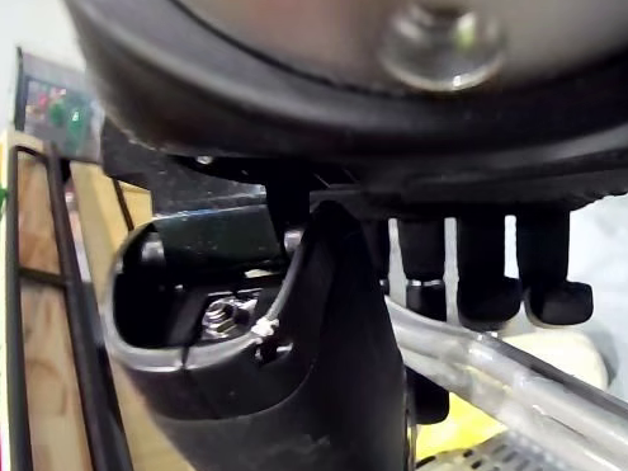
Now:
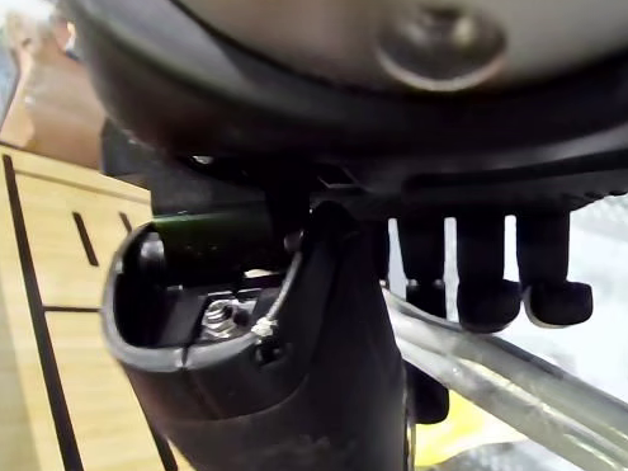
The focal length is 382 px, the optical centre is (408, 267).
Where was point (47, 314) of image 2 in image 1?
hidden
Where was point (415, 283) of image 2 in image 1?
moved
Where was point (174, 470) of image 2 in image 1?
hidden
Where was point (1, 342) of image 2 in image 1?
hidden
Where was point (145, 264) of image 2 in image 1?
on the gripper
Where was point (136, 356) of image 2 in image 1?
on the gripper
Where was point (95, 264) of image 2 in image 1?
hidden
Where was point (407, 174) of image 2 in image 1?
on the gripper
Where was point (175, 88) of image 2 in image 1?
on the gripper
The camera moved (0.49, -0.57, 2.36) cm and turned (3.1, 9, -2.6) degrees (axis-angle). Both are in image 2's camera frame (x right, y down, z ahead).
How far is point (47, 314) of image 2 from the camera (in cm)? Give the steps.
Match in image 1: hidden, so can't triangulate
Estimated depth ≈ 49.0 cm
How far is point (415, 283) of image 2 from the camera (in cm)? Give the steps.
Match in image 1: it moved, so can't triangulate
Estimated depth ≈ 12.4 cm
